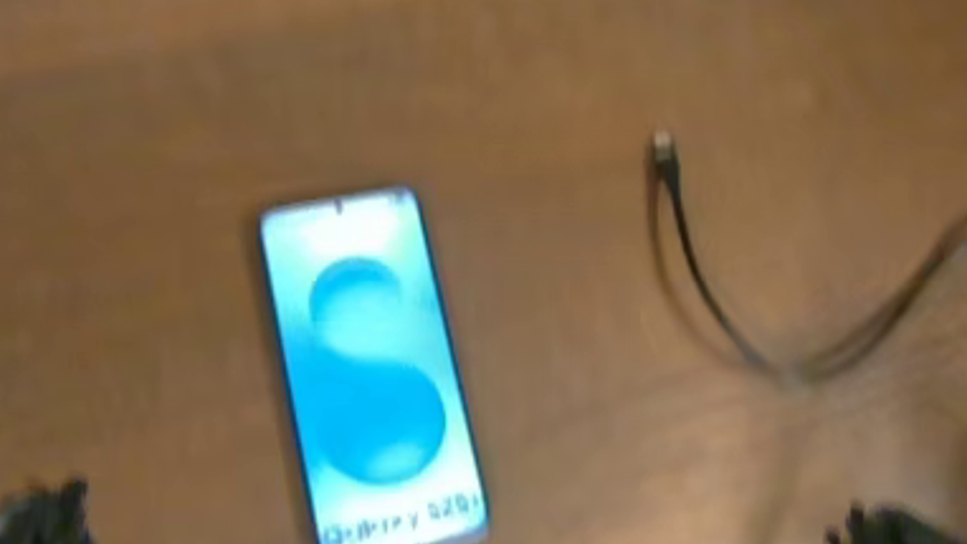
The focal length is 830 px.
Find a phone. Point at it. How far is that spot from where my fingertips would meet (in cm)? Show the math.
Where the fingertips would meet: pixel (471, 543), depth ≈ 9.5 cm
Phone: pixel (368, 355), depth ≈ 36.8 cm
Ahead = object depth - fingertip depth = 36.8 - 9.5 = 27.3 cm
Right of the fingertips ≈ -4.9 cm
Down from the fingertips ≈ 1.2 cm
Straight-line distance = sqrt(ahead^2 + right^2 + down^2) = sqrt(27.3^2 + (-4.9)^2 + 1.2^2) = 27.8 cm
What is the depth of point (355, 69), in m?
0.411
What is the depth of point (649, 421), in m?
0.395
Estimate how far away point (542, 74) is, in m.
0.431
